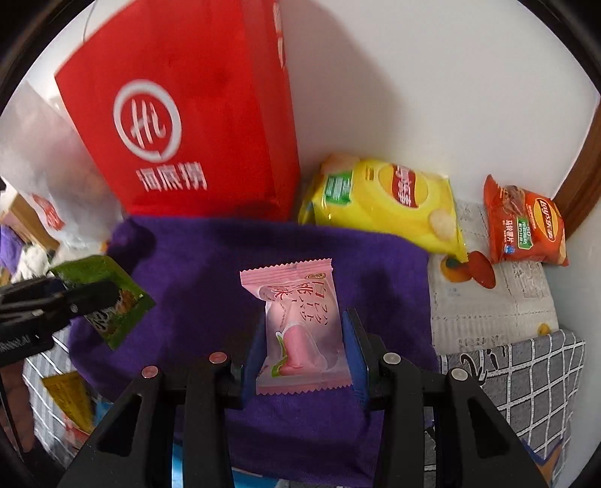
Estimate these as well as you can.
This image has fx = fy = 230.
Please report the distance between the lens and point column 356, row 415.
139 millimetres.
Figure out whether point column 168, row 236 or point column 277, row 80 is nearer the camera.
Point column 277, row 80.
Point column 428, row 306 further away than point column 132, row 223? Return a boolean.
False
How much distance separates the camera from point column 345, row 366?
93 millimetres.
